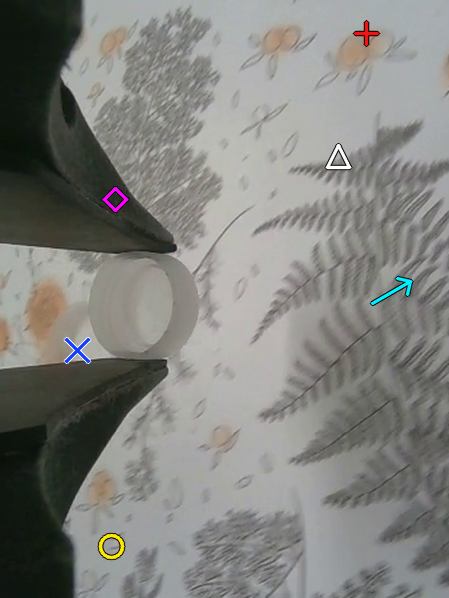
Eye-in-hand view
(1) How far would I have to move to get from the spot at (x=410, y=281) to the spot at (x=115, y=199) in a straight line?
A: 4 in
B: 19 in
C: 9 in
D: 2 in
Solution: A: 4 in
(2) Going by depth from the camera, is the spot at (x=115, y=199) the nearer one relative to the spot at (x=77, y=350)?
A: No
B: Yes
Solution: B: Yes
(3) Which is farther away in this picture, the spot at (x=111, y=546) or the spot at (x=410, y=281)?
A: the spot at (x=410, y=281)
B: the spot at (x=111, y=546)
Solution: B: the spot at (x=111, y=546)
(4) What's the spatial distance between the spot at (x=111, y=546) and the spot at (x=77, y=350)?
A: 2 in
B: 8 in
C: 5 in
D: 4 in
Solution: D: 4 in
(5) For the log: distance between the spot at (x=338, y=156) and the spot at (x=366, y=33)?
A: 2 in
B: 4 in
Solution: A: 2 in
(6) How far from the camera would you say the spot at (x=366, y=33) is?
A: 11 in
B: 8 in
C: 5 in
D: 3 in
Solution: B: 8 in
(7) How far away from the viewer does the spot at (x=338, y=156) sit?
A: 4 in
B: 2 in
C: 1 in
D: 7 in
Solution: D: 7 in
